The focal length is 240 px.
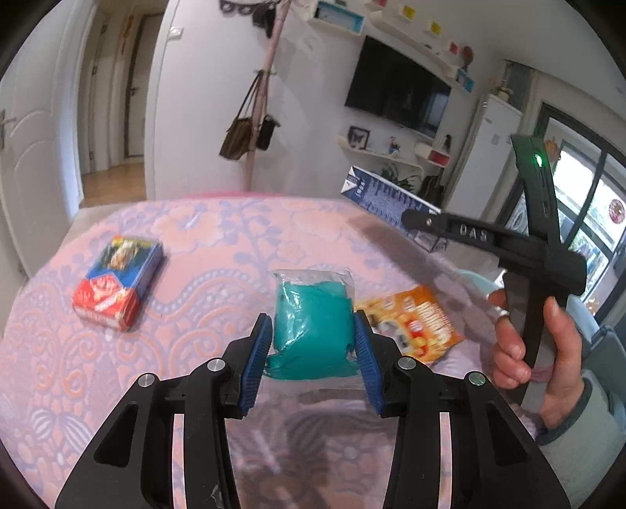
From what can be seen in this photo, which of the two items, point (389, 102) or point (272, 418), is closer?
point (272, 418)

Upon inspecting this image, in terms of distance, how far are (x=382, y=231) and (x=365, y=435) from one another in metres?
0.270

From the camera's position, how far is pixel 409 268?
28.3 centimetres

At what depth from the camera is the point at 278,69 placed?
1.220 m

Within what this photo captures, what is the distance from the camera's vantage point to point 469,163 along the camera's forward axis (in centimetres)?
206.1

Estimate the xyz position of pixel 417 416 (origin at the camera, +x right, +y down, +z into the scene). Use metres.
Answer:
(0.028, 0.042, 0.050)

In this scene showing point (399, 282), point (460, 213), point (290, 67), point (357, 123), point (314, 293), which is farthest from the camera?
point (460, 213)

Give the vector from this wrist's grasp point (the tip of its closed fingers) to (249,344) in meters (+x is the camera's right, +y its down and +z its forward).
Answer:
(-0.025, -0.001, -0.043)

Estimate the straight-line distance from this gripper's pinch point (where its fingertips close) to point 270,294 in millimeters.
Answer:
83

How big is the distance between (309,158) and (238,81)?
815 mm

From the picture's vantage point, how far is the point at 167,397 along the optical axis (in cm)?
5.9

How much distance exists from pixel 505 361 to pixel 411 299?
11.4 cm

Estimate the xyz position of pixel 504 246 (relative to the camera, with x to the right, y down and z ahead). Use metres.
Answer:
(0.129, -0.008, 0.125)

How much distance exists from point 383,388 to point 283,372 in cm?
5.6

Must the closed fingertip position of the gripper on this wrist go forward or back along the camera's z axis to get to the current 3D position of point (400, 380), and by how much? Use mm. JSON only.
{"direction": "back", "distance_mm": 62}

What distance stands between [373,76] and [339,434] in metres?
1.998

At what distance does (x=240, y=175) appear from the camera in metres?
1.604

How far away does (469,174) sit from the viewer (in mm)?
2117

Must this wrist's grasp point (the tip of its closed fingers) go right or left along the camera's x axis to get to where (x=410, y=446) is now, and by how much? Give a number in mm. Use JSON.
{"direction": "right", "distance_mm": 23}

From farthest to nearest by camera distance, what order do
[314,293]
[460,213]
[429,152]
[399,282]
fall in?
[460,213] > [429,152] > [399,282] > [314,293]

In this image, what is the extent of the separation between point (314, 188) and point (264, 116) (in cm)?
82.4

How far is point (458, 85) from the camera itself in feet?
5.418

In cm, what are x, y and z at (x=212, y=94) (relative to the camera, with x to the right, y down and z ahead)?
(-63.5, -103.3, 116.3)

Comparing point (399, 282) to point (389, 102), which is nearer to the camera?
point (399, 282)

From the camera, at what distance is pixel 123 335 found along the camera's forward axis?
0.437 feet

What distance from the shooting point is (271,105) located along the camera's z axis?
1.384 meters
